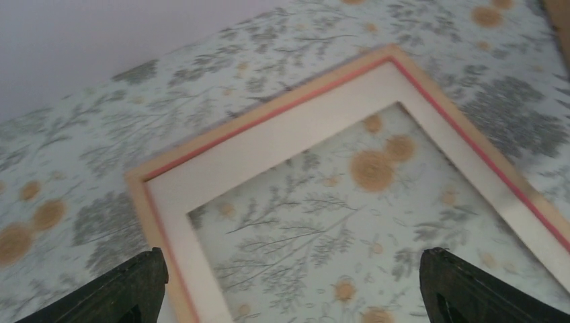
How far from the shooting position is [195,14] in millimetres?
353

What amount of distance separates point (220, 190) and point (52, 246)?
17.0cm

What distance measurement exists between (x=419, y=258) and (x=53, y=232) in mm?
353

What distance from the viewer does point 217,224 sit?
28.3 cm

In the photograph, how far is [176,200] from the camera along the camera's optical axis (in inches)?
11.36

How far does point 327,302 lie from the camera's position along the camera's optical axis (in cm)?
25.3

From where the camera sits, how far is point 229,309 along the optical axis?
0.25 metres

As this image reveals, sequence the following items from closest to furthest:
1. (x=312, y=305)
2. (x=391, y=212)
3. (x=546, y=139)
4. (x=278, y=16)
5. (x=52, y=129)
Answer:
(x=312, y=305) → (x=391, y=212) → (x=546, y=139) → (x=52, y=129) → (x=278, y=16)

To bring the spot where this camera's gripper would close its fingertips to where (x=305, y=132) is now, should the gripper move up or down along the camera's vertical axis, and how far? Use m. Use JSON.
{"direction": "up", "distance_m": 0.065}

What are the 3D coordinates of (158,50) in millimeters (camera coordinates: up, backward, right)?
(139, -364, -161)

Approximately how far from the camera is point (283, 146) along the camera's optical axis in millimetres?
309

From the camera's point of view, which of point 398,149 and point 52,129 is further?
point 52,129

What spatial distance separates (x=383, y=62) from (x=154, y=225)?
1.009ft

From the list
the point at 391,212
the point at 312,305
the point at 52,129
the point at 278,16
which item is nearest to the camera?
the point at 312,305

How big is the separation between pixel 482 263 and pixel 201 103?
33.0 cm

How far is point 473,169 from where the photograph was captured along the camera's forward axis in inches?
11.68

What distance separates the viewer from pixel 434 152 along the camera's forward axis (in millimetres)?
307

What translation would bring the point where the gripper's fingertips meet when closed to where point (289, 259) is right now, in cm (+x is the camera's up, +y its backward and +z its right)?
(-5.6, -17.3, 0.1)

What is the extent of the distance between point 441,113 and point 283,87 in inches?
7.12

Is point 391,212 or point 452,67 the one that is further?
point 452,67

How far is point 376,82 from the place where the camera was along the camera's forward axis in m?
0.34

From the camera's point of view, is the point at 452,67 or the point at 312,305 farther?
the point at 452,67

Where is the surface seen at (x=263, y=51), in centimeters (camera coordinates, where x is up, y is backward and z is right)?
(13.9, -37.0, -2.8)

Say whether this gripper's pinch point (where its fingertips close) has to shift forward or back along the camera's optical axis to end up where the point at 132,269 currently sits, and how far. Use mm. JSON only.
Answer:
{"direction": "back", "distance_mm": 17}

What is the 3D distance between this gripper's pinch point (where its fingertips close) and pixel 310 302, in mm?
183

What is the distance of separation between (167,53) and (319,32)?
0.20 meters

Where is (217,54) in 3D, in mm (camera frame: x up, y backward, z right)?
(136, -371, -88)
